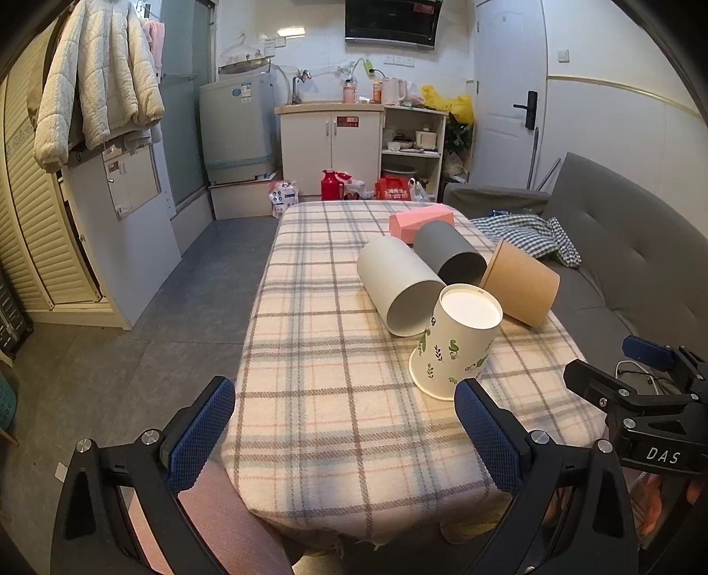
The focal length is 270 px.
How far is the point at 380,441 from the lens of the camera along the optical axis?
19.0 centimetres

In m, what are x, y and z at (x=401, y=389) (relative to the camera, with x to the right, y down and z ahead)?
(0.050, 0.076, 0.228)

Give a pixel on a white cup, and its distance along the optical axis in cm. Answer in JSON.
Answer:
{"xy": [398, 288], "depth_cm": 24.2}

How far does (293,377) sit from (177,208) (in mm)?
1663

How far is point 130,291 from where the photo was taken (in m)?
0.969

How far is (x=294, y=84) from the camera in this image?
1622 millimetres

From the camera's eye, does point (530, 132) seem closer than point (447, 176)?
Yes

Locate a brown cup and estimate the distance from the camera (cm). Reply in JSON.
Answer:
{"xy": [522, 281], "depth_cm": 25.2}

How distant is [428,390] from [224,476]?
0.184 m

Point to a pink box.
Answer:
[421,220]

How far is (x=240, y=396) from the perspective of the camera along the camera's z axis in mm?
217

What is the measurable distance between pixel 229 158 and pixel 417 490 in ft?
6.744

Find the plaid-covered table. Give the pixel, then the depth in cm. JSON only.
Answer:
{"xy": [336, 398], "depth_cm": 22.1}

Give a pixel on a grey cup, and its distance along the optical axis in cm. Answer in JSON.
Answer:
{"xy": [451, 252], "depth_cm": 28.8}

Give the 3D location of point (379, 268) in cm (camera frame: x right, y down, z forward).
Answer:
(3.5, -3.5, 27.4)

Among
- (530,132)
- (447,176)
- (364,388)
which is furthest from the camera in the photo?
(447,176)

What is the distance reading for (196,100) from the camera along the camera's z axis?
4.370 feet

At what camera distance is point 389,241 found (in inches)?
11.80

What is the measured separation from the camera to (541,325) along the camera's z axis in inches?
11.21

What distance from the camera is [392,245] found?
0.292 meters

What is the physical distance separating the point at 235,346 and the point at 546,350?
939 millimetres
